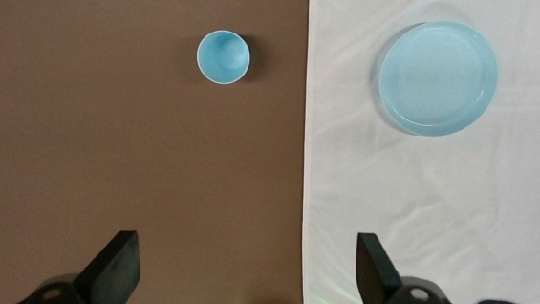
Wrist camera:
<question>Hey, how wide's the small light-blue tapered cup? Report lengths in m. Just the number.</question>
<answer>0.09</answer>
<question>Checking: how far is the small light-blue tapered cup from my camera right now? Report lengths in m. Just the number.</question>
<answer>0.61</answer>
